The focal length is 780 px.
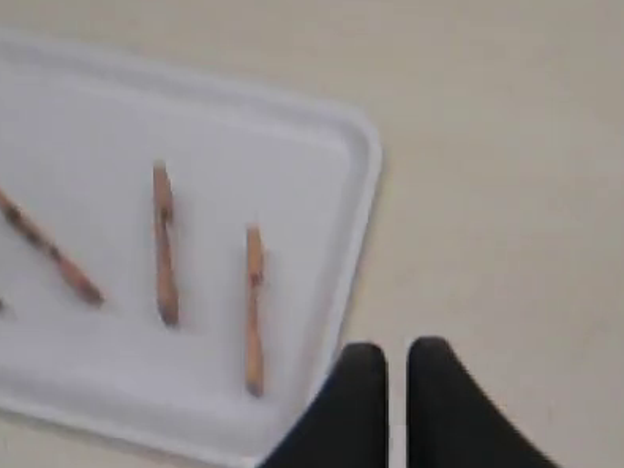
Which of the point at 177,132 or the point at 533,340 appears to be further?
the point at 177,132

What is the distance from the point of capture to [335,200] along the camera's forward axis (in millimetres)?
433

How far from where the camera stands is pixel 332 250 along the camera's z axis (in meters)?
0.420

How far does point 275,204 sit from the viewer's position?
0.434 metres

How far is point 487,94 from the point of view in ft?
1.512

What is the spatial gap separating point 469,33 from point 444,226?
0.447ft

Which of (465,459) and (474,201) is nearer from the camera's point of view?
(465,459)

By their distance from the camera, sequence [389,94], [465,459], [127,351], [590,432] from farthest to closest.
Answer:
1. [389,94]
2. [127,351]
3. [590,432]
4. [465,459]

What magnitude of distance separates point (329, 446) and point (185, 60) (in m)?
0.422

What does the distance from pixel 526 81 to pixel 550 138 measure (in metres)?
0.042

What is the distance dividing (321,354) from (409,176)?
117 millimetres

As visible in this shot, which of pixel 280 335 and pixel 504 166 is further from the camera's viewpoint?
pixel 504 166

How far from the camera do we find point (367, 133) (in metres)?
0.443

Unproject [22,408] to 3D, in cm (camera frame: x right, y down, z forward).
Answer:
(-13.6, 8.3, 38.5)

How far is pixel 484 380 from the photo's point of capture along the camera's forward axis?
1.267 ft

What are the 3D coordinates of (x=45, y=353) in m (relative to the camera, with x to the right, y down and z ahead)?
(-0.132, 0.059, 0.402)

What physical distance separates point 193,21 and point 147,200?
0.416 ft

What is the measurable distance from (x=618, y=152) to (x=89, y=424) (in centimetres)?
31.9

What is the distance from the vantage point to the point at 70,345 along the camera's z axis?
1.324ft

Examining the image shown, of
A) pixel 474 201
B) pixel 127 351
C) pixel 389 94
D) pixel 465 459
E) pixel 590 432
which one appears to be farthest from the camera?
pixel 389 94

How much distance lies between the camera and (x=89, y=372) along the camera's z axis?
0.397 metres

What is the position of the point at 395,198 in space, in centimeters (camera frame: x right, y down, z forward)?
(4.7, -2.0, 43.3)

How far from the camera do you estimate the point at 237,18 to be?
1.612 feet
